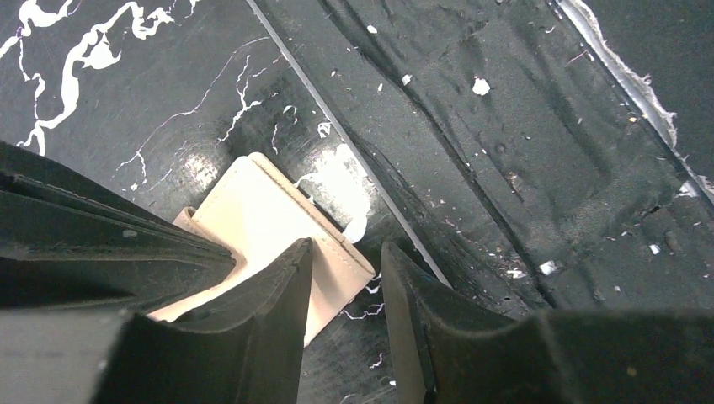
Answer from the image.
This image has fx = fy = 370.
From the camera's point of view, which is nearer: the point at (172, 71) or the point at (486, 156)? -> point at (486, 156)
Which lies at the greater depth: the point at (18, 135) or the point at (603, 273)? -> point at (18, 135)
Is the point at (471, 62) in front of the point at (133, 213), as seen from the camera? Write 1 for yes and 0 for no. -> 0
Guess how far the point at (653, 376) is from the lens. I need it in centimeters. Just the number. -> 3.0
